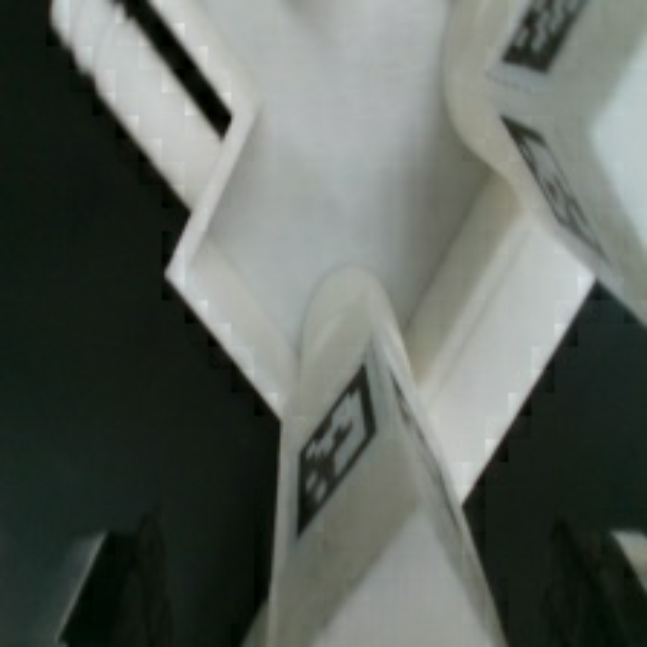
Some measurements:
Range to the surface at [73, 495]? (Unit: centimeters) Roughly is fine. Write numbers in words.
Seventeen centimetres.
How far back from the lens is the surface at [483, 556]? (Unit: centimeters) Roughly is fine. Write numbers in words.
Eighteen centimetres.
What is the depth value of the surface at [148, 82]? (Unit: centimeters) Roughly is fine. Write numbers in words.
Twelve centimetres.
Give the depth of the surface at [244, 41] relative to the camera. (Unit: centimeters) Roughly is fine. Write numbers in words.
Fourteen centimetres.
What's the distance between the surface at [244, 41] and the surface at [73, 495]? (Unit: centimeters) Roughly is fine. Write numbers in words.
Eleven centimetres.
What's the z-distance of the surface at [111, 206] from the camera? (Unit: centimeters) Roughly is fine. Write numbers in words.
Fifteen centimetres.
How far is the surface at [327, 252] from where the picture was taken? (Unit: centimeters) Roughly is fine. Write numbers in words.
Fifteen centimetres.
